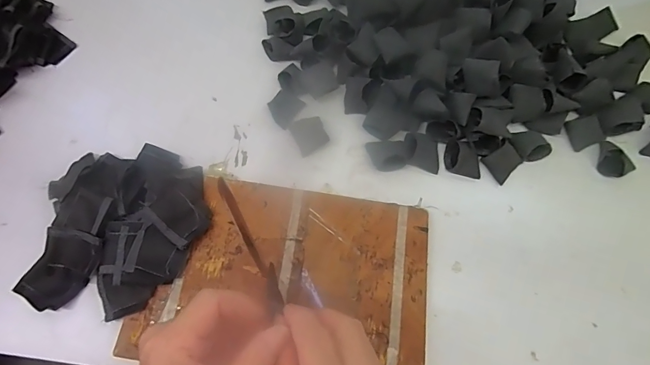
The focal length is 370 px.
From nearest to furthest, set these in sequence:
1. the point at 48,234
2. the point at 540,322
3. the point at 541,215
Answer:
the point at 48,234 → the point at 540,322 → the point at 541,215

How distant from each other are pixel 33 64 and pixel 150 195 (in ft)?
0.797

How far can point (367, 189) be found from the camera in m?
0.408

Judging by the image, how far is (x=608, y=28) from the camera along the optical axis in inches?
19.82

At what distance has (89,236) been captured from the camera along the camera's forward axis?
33.6 centimetres

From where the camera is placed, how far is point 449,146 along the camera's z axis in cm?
42.6

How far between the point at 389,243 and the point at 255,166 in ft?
0.534

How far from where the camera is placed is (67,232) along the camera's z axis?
33.6 centimetres

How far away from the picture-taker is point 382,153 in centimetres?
42.1

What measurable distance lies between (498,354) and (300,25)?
414mm

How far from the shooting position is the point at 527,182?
1.393 feet

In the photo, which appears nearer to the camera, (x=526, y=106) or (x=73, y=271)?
(x=73, y=271)

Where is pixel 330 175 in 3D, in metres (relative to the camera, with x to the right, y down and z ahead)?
(0.005, -0.008, 0.408)

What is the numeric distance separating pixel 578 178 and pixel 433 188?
0.163 metres

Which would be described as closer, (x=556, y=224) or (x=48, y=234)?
(x=48, y=234)

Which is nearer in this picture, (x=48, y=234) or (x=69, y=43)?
(x=48, y=234)

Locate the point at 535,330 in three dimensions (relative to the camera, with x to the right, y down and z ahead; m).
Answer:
(0.198, 0.140, 0.373)

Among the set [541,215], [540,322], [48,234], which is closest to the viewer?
[48,234]

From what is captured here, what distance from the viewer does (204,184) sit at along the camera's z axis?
37.7 cm

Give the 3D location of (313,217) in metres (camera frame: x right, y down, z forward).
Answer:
(-0.013, 0.036, 0.378)

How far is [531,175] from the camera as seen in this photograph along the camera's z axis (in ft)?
1.402

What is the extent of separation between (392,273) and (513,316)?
12.4cm

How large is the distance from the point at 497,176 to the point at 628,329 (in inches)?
7.22
